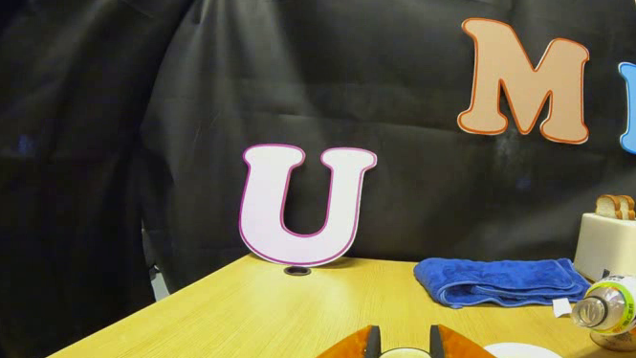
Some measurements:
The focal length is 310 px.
Along the depth axis, the spot at 283,165 lies beyond the spot at 292,354 by 40 cm.
The real-world distance between the spot at 194,267 and the spot at 471,78 is approximately 82 cm.
The spot at 308,355 is at a depth of 27 cm.
The estimated depth of the spot at 615,114 from the camera is 47 cm.
